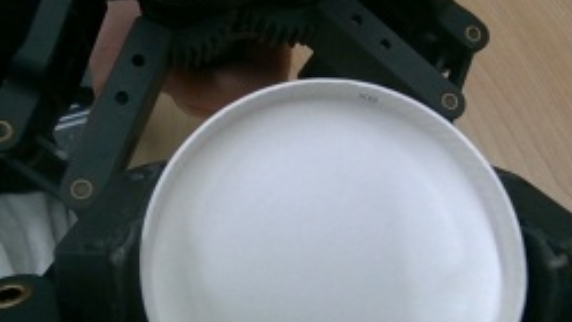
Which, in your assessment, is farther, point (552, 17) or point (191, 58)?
point (552, 17)

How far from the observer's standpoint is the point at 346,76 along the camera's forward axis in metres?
0.142

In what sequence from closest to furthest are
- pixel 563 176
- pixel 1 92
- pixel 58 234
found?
1. pixel 1 92
2. pixel 563 176
3. pixel 58 234

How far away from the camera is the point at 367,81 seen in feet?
0.460

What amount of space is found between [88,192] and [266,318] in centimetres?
6.4

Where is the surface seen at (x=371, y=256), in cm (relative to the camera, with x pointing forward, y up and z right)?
(7.4, -1.4, 1.3)

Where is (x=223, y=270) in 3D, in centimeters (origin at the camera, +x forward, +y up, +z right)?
(7.4, -1.6, -0.9)

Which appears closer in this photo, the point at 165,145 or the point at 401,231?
the point at 401,231

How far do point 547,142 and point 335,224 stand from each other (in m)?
0.238

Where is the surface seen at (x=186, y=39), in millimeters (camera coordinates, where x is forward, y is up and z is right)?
(131, 32, -26)

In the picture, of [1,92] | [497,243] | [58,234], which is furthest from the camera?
[58,234]

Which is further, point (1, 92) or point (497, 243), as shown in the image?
point (1, 92)

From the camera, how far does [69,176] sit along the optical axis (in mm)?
115

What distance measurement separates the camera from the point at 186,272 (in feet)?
0.241

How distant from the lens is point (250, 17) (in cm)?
13.4

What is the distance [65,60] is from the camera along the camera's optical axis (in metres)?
0.121

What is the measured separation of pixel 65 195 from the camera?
11.5 cm

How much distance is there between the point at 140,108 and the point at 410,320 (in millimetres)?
82

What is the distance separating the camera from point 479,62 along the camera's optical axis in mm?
315

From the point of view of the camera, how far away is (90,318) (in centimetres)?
6.8

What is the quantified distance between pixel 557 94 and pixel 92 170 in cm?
26.7

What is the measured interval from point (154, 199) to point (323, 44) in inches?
3.24
